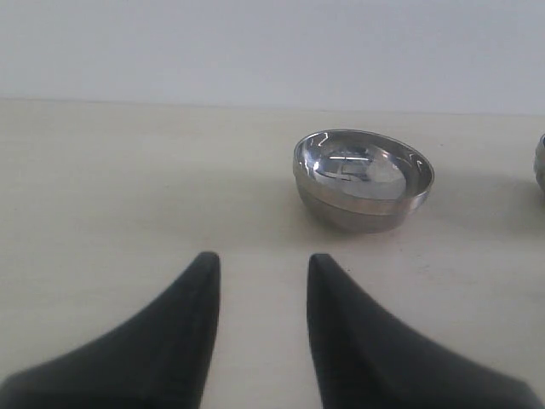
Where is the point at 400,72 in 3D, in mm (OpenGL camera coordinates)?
(205, 179, -666)

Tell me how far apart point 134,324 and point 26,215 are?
410 mm

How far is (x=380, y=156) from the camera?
0.493 metres

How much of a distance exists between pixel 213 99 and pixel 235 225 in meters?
0.311

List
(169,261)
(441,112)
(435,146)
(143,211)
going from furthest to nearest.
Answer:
(441,112)
(435,146)
(143,211)
(169,261)

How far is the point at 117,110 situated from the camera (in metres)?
0.644

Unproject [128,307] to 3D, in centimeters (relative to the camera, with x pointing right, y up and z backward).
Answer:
(-11.3, -9.6, -33.4)

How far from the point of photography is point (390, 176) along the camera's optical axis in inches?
18.90

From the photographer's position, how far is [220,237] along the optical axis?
0.410m

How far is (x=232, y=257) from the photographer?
0.386m

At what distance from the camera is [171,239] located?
402 millimetres

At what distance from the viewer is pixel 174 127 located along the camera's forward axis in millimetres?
608

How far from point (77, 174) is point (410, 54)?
0.502 metres

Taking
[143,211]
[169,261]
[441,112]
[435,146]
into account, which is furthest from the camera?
[441,112]

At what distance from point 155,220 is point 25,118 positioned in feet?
1.040

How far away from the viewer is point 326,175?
479 mm

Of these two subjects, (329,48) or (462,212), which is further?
(329,48)

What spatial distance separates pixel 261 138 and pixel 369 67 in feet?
0.700

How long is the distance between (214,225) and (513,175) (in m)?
0.391

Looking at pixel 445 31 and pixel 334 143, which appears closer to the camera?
pixel 334 143

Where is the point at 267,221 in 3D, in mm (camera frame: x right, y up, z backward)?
(-3, -37, -433)

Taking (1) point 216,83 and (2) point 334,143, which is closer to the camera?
(2) point 334,143

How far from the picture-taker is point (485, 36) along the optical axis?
633mm
